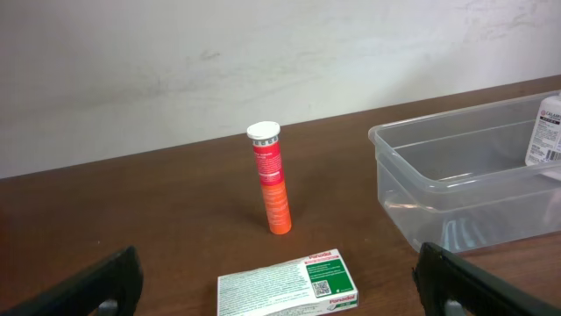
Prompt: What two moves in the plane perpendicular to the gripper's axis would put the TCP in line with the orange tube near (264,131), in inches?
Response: 0.7 in to the left and 1.1 in down

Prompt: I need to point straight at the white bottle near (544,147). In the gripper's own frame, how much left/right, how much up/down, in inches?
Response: 13.2 in to the right and 2.9 in down

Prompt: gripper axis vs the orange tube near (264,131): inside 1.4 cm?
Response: No

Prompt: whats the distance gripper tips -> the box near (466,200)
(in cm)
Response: 21.8 cm

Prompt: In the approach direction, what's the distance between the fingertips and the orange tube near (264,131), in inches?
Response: 7.8 in

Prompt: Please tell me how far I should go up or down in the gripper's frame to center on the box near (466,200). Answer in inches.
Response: 2.6 in down

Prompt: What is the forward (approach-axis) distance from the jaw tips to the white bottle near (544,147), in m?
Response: 0.258 m

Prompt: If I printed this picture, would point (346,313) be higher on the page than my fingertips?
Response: No

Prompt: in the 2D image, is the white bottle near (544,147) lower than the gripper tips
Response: No

